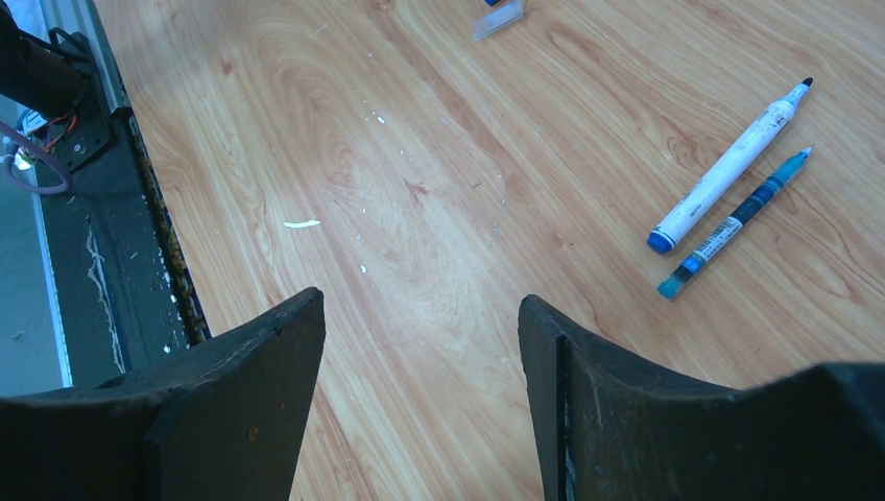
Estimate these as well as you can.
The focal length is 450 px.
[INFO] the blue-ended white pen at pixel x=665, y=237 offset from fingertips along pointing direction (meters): 0.090
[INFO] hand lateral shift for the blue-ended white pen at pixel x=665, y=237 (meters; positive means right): 0.138
